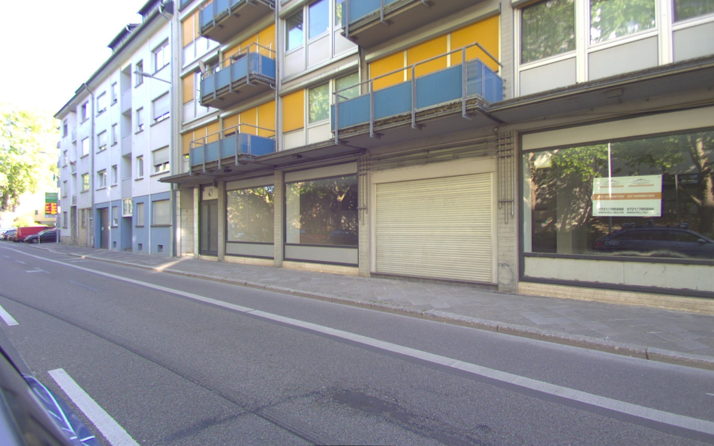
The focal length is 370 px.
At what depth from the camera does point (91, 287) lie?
1034 cm

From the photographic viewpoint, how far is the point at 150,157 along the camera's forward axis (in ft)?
69.1

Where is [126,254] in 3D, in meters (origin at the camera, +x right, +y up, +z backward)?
(-14.06, -1.96, -23.17)

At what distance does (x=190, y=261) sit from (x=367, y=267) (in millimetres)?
10479

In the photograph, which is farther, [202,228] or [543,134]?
[202,228]

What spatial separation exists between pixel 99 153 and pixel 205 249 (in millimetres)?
18142

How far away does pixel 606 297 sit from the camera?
22.3 feet

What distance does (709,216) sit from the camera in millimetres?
15960

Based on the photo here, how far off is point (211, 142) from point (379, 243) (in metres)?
10.3

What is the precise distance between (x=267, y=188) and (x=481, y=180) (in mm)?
8837

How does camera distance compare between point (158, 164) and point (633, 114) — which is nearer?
point (633, 114)

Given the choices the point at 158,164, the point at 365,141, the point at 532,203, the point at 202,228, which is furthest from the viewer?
the point at 158,164

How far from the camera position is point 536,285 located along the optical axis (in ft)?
24.8

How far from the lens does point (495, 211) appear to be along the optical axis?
26.8ft

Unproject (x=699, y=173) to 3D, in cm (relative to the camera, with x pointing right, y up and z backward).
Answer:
(1042, 141, -1111)

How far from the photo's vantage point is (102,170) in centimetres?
2747

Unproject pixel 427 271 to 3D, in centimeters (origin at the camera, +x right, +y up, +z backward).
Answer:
(190, -121, -928)

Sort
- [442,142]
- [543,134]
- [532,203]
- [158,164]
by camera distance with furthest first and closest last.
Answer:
[158,164] → [442,142] → [532,203] → [543,134]

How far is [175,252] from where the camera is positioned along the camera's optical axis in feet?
61.7

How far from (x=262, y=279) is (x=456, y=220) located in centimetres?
575

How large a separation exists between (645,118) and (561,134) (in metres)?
1.30

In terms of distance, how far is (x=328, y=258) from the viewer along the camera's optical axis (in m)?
11.6

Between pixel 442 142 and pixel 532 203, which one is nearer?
pixel 532 203
